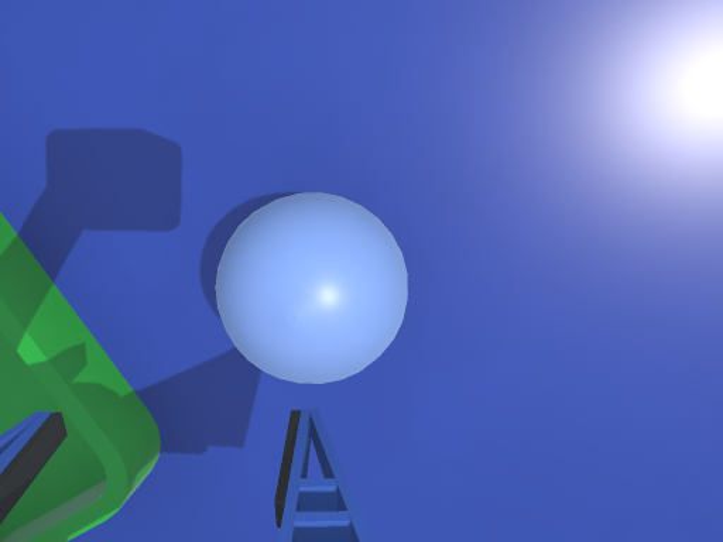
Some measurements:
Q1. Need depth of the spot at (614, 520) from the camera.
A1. roughly 6.6 in

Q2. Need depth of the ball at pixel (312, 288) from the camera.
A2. roughly 4.4 in

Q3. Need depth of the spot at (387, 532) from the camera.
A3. roughly 7.0 in

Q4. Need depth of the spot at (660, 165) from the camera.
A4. roughly 5.6 in

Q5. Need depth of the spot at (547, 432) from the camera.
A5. roughly 6.4 in

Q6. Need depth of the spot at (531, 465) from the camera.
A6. roughly 6.6 in

